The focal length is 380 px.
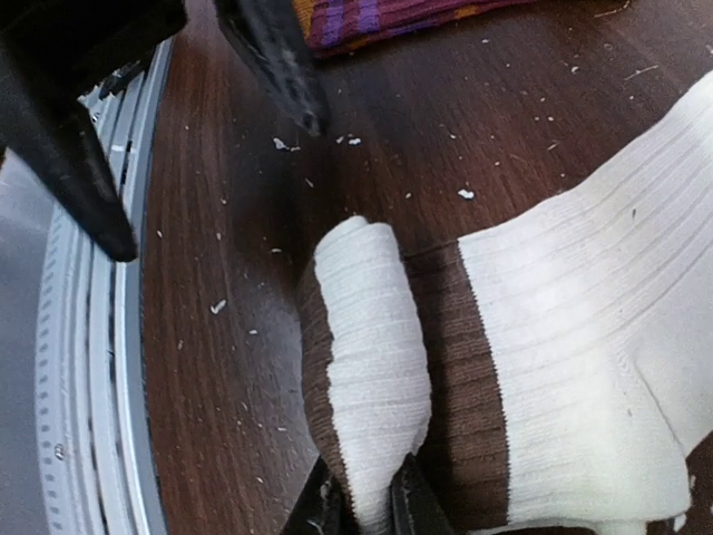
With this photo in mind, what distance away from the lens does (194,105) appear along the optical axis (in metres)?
0.20

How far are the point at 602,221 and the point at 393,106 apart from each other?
87 mm

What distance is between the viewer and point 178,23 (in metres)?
0.11

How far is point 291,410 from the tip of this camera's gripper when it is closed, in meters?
0.04

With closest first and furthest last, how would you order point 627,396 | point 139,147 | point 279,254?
point 627,396 → point 279,254 → point 139,147

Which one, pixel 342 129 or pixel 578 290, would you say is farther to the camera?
pixel 342 129

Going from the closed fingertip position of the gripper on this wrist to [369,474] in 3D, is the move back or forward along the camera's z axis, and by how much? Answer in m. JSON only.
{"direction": "back", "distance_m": 0.021}

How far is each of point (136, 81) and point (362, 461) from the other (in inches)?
13.15

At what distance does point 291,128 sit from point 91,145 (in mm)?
87

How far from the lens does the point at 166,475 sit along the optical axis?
5.05 inches

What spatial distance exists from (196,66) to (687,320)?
287 millimetres

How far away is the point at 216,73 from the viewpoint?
201 millimetres

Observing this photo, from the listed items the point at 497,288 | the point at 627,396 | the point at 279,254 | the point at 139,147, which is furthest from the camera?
the point at 139,147

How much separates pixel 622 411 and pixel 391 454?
0.198 feet

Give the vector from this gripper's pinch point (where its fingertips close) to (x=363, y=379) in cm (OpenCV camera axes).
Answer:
(-0.1, -3.0, -1.2)

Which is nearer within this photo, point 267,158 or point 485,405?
point 485,405

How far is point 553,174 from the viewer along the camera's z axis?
10.6cm

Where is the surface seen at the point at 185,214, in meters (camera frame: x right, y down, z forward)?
(-0.084, -0.024, 0.167)

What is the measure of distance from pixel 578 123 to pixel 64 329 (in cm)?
28.9

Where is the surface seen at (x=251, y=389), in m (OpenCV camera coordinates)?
(-0.039, 0.044, 0.125)

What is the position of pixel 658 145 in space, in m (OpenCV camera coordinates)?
(0.096, -0.038, 0.092)

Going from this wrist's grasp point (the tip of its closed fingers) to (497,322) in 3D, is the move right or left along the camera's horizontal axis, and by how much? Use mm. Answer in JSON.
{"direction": "right", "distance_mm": 36}

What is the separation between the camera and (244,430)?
12.1cm

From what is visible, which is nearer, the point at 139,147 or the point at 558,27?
the point at 558,27

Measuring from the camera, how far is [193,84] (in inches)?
8.21

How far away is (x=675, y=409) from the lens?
70 mm

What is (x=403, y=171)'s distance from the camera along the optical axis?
127 mm
